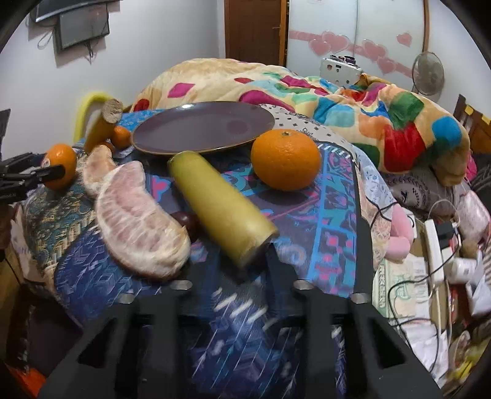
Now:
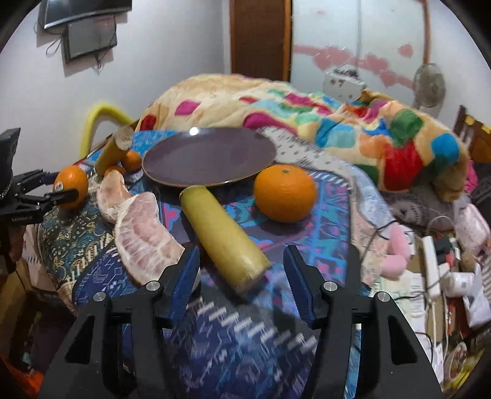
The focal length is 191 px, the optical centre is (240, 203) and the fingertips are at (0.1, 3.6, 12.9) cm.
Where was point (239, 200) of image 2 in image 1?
[235, 169]
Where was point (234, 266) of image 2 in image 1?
[234, 235]
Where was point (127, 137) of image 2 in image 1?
[115, 110]
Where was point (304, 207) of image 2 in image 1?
[308, 173]
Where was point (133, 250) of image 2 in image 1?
[113, 222]
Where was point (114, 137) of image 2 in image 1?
[101, 112]
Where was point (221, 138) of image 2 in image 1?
[215, 110]
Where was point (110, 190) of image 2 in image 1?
[95, 164]
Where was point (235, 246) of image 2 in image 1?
[235, 213]
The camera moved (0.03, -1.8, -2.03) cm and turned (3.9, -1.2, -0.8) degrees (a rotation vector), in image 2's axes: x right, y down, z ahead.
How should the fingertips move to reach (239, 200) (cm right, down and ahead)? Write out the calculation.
Same point in image 1: (235, 169)
Lens distortion: small
Corrected for the turn = (235, 169) rotated by (-3.9, 1.2, 0.8) degrees = (239, 182)
Shift in y = 182 - 200 = -18 px
Pixels from centre = 182 - 203 = -21 px
Depth = (focal length · move down - pixels from centre · move ahead) / shift = (191 · (-1.8) - (-21) · (-2.03)) / (-18) = (-343.8 - 42.63) / (-18) = -386.43 / (-18) = 21.5 cm
Right of the camera = (x - centre x) · depth / focal length = (239 - 240) · 21.5 / 191 = -0.1 cm
Down from the camera = (y - centre y) · depth / focal length = (200 - 203) · 21.5 / 191 = -0.3 cm
Offset = (right, down, depth) - fingertips = (-0.1, -0.3, 21.5) - (0.1, 3.6, 12.9) = (-0.2, -3.9, 8.6) cm
Between the fingers? no
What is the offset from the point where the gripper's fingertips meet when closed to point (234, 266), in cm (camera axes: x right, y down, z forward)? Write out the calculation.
Same point in image 1: (234, 235)
Lens distortion: too large to triangulate
Depth ≈ 11.7 cm
Right of the camera = (x - centre x) · depth / focal length = (234 - 240) · 11.7 / 191 = -0.4 cm
Down from the camera = (y - centre y) · depth / focal length = (266 - 203) · 11.7 / 191 = 3.9 cm
Offset = (right, down, depth) - fingertips = (-0.4, 3.9, 11.7) - (0.1, 3.6, 12.9) = (-0.5, 0.3, -1.2) cm
Between the fingers? yes
